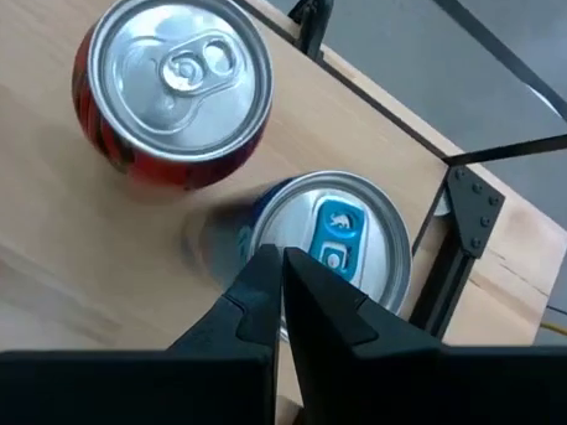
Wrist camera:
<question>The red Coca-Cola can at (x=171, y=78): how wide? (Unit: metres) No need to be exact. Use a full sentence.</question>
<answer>Width-wise, the red Coca-Cola can at (x=171, y=78) comes in at 0.06 m.</answer>
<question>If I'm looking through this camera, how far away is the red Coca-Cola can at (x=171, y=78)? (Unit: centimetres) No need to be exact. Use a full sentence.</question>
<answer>The depth of the red Coca-Cola can at (x=171, y=78) is 12 cm.</answer>
